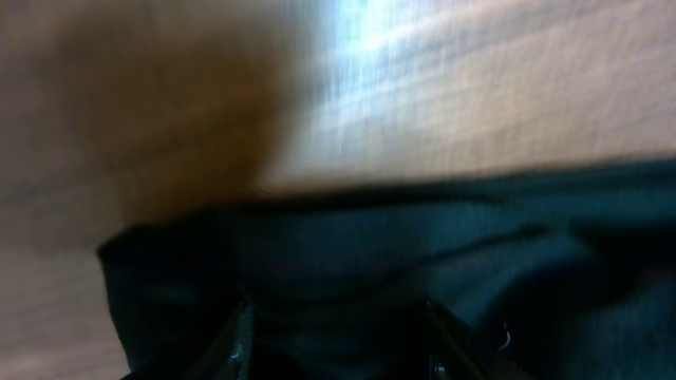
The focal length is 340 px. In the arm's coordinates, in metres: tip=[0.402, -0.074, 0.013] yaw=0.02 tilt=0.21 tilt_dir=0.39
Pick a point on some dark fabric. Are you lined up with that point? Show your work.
Dark fabric: at (539, 251)
Where the gripper would land: (326, 276)
Offset right in the picture: about 0.076 m
Offset up in the picture: about 0.002 m
Picture right, in the arm's axes = (cos(yaw), sin(yaw)) = (cos(0.02), sin(0.02)) = (1.000, 0.020)
Picture up, in the arm's axes = (-sin(yaw), cos(yaw)) = (-0.020, 1.000)
Move = offset right * picture right + offset up * picture up = 0.076 * (1.000, 0.020) + 0.002 * (-0.020, 1.000) = (0.076, 0.004) m
Target = tip + move = (0.402, -0.074) + (0.076, 0.004) = (0.478, -0.070) m
Distance to move = sqrt(0.076^2 + 0.004^2) = 0.076 m
Lined up (within 0.02 m)? 0.076 >= 0.02, so no
